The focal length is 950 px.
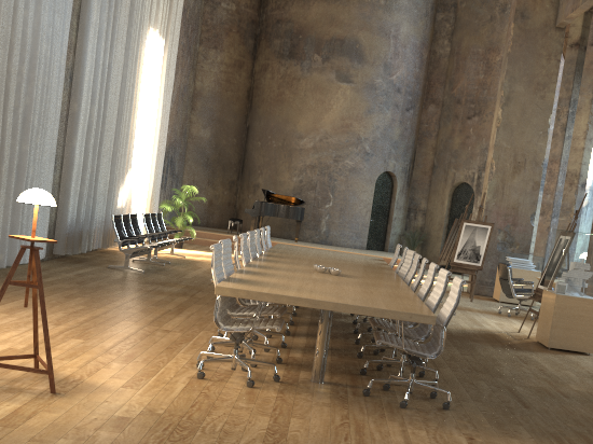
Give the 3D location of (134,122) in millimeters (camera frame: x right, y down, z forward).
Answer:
(-3162, -1928, 18922)

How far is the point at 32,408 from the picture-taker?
5.64m

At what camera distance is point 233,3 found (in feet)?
88.8

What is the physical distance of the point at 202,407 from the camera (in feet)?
20.4

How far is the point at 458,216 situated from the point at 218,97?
758 cm

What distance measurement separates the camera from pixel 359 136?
86.6ft

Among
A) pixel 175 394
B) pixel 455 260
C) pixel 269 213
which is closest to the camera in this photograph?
pixel 175 394

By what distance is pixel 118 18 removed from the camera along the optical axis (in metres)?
16.5

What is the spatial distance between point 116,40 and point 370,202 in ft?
37.5

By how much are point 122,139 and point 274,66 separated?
32.4ft

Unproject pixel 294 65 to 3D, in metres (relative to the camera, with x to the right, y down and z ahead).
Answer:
(-0.03, -4.30, 26.64)

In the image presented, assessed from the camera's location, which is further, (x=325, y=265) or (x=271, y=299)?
(x=325, y=265)

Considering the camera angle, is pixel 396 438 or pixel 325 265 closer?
pixel 396 438

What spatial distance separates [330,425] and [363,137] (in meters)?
20.6

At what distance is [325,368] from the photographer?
302 inches

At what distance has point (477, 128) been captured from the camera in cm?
2670

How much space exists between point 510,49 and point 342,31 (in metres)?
7.45

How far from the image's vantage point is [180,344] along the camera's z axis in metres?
8.64

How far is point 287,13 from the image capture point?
88.3 feet

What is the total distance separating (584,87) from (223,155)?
1159 cm

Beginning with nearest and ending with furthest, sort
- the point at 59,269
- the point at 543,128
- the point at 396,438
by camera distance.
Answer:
the point at 396,438 → the point at 59,269 → the point at 543,128

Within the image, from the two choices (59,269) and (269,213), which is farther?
(269,213)

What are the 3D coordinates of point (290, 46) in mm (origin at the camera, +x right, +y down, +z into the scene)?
(-149, -4813, 26742)
